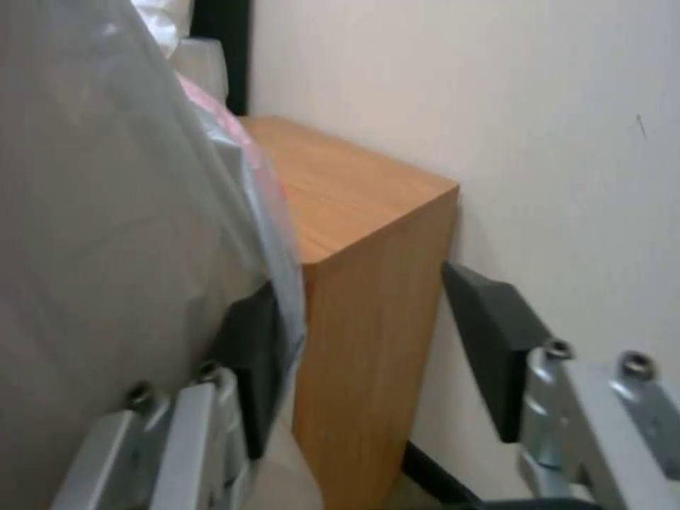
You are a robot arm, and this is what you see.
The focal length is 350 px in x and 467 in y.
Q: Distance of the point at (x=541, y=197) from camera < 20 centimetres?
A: No.
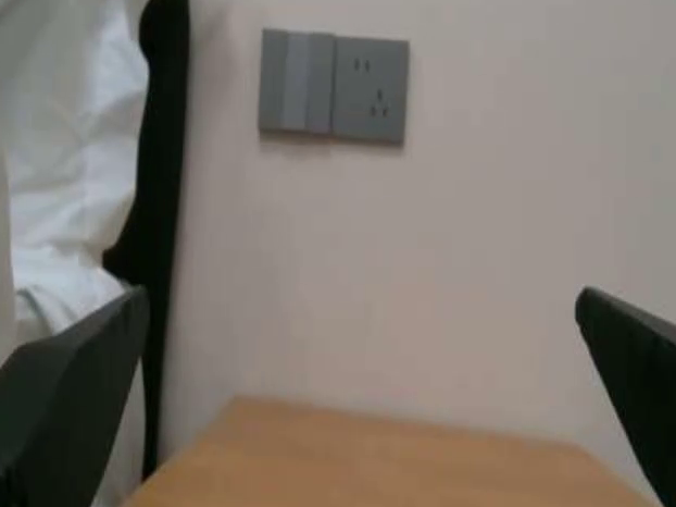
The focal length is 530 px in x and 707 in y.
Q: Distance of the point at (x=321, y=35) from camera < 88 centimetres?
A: Yes.
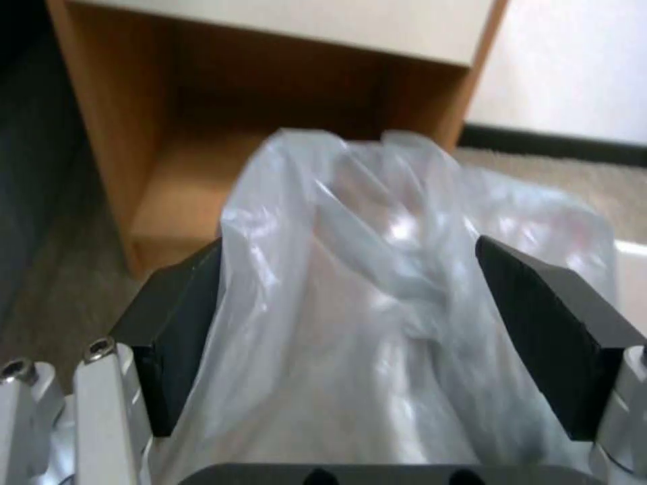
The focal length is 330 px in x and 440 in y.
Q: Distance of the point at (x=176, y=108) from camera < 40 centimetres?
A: No.
